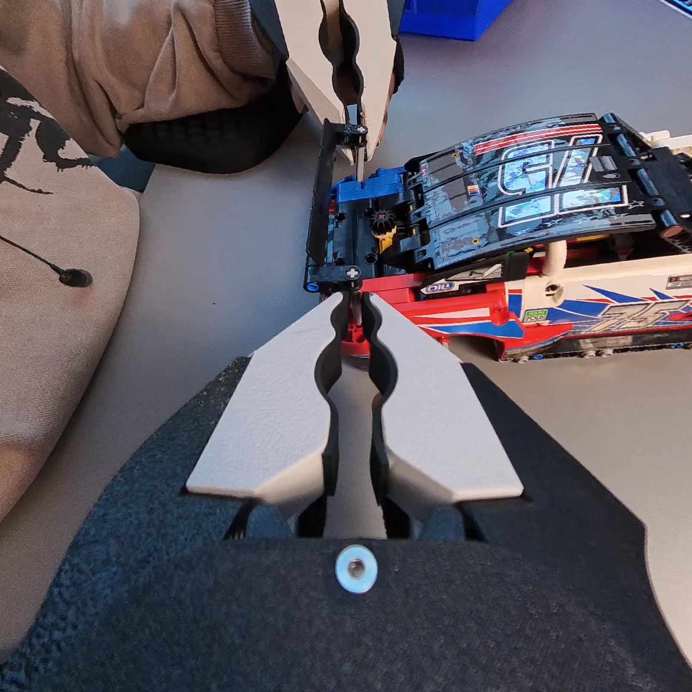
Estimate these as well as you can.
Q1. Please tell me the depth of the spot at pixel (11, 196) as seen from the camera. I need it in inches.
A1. 8.9

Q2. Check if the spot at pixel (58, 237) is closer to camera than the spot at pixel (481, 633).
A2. no

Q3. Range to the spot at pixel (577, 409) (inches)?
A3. 6.6

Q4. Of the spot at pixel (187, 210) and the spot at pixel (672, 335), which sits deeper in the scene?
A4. spot at pixel (187, 210)

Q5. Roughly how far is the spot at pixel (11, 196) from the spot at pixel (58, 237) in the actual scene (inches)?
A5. 1.3

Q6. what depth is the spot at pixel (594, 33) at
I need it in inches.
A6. 11.0

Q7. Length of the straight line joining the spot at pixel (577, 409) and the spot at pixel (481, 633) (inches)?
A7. 6.1

